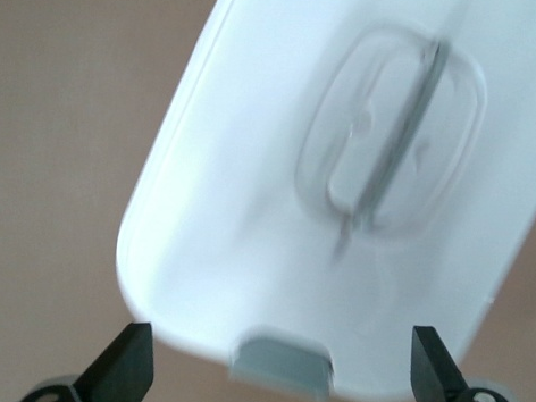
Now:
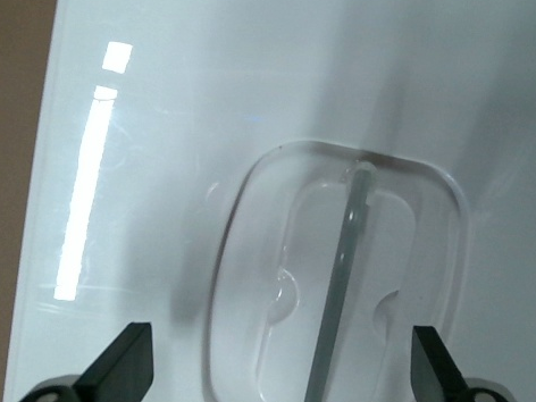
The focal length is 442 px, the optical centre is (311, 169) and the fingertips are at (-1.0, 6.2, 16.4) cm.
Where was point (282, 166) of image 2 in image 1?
[383, 36]
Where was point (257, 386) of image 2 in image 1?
[329, 180]
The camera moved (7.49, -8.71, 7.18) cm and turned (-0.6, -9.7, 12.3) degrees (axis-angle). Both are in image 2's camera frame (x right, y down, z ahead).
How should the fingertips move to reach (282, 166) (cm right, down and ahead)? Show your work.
In image 1: (383, 36)
Lens distortion: small
With the camera's turn undone = (383, 36) rotated by (0.6, 9.7, -12.3) degrees = (430, 5)
Parallax in y = 5 - 166 = -161 px
Pixels from centre = 5 - 169 = -164 px
Depth = (focal length · move down - pixels from centre · move ahead) / parallax = (442 · (-8.71) - (-164) · 7.18) / (-161) = (-3849.82 - (-1177.52)) / (-161) = -2672.3 / (-161) = 16.6 cm
Right of the camera = (x - centre x) · depth / focal length = (282 - 311) · 16.6 / 442 = -1.1 cm
Down from the camera = (y - centre y) · depth / focal length = (166 - 169) · 16.6 / 442 = -0.1 cm
Offset = (right, down, depth) - fingertips = (-1.1, -0.1, 16.6) - (-1.0, 6.2, 16.4) = (-0.1, -6.3, 0.2) cm
Between the fingers? no
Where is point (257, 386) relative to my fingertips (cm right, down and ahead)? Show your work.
In image 1: (329, 180)
Lens distortion: small
With the camera's turn undone = (329, 180) rotated by (0.6, 9.7, -12.3) degrees = (406, 163)
Parallax in y = 163 - 386 = -223 px
Pixels from centre = 163 - 169 = -6 px
Depth = (focal length · move down - pixels from centre · move ahead) / parallax = (442 · (-8.71) - (-6) · 7.18) / (-223) = (-3849.82 - (-43.08)) / (-223) = -3806.74 / (-223) = 17.1 cm
Right of the camera = (x - centre x) · depth / focal length = (257 - 311) · 17.1 / 442 = -2.1 cm
Down from the camera = (y - centre y) · depth / focal length = (386 - 169) · 17.1 / 442 = 8.4 cm
Offset = (right, down, depth) - fingertips = (-2.1, 8.4, 17.1) - (-1.0, 6.2, 16.4) = (-1.1, 2.2, 0.7) cm
Between the fingers? no
